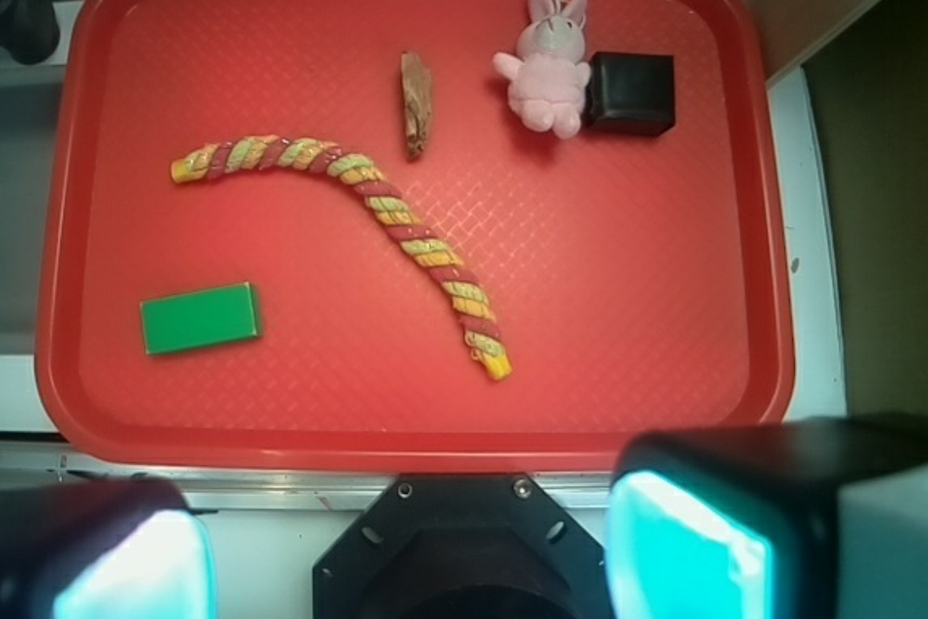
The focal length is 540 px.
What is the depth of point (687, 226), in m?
0.289
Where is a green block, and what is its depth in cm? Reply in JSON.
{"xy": [201, 318], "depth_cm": 27.3}
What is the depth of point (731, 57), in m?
0.293
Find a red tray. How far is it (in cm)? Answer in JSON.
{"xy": [408, 417], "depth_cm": 27.9}
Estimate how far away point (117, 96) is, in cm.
30.0
